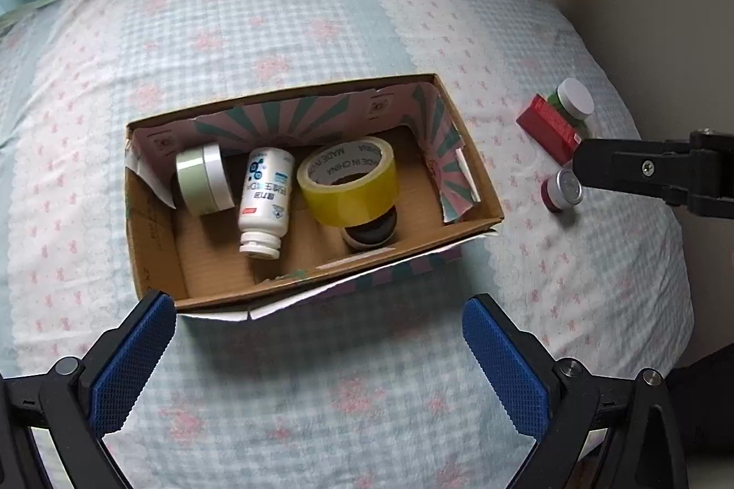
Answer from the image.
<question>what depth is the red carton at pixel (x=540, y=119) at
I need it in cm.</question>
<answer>Looks like 39.9 cm.</answer>
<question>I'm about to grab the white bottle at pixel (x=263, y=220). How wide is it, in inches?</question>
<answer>roughly 1.8 in</answer>
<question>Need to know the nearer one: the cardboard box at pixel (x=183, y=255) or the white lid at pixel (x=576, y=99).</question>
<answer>The cardboard box, I think.</answer>
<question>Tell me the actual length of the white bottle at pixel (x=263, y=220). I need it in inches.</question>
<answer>About 4.2 in, I think.</answer>
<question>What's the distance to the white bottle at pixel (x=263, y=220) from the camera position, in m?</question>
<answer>The camera is 0.310 m from the white bottle at pixel (x=263, y=220).</answer>
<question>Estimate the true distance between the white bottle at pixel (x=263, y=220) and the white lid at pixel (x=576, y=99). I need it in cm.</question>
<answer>Best guess: 48.4 cm.</answer>
